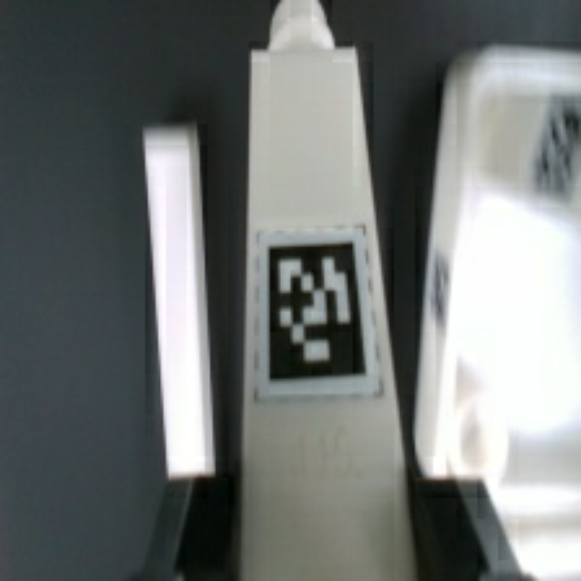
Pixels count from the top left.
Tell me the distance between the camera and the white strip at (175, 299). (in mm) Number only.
219
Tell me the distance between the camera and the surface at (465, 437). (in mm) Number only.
249
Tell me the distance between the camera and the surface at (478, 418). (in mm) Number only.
253
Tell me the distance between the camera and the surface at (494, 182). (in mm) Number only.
241
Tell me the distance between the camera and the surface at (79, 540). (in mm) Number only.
264
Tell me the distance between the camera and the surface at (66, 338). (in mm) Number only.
242
